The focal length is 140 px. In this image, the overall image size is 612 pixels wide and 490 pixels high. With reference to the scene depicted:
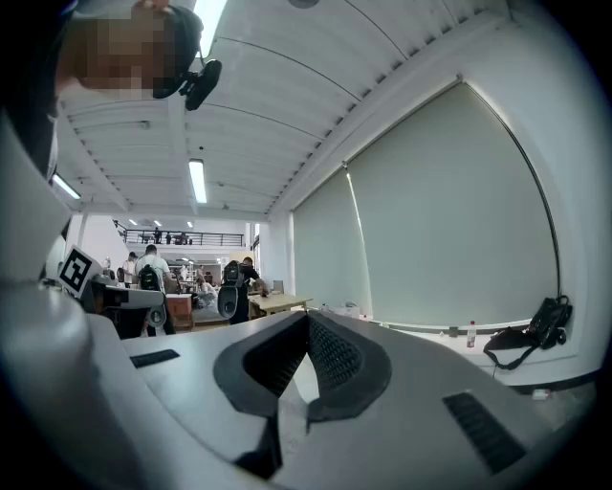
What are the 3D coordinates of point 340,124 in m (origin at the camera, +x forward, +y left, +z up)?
(1.504, -0.425, 1.428)

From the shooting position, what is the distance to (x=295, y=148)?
1912mm

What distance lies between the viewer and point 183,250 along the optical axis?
4.643 meters

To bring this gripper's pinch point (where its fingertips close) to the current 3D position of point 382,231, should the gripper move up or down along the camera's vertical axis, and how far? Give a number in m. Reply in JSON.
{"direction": "up", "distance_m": 0.140}

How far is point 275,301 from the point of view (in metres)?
2.054

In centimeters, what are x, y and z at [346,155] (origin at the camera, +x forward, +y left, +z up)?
(172.0, -52.6, 110.8)

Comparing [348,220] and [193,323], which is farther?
[193,323]

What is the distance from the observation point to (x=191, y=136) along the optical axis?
132.0cm

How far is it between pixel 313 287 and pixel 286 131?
2.408 m

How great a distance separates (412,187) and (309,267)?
198.2cm

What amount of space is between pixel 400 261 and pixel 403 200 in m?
0.585

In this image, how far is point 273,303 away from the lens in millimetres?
1917

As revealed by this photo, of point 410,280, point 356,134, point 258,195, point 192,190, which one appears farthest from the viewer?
point 258,195

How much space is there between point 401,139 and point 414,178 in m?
0.471

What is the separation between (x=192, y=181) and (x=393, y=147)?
2.668 metres

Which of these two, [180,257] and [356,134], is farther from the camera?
[180,257]

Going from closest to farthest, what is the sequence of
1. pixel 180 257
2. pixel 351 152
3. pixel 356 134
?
pixel 356 134, pixel 351 152, pixel 180 257

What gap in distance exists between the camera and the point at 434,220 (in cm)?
96.8

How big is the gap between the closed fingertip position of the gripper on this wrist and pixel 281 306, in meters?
1.926

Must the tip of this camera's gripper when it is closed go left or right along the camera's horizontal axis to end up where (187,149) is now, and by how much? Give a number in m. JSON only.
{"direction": "left", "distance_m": 1.666}

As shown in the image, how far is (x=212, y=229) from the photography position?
5110 millimetres

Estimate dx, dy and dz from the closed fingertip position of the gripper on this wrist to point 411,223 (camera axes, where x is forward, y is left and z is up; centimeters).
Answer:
(103.7, -95.9, 19.8)

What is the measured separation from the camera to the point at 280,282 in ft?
10.453

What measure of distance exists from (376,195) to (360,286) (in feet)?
3.505

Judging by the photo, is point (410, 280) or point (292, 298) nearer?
point (410, 280)

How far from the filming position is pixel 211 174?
6.961ft

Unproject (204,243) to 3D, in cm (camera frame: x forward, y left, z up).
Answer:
(487.8, 394.1, -16.0)
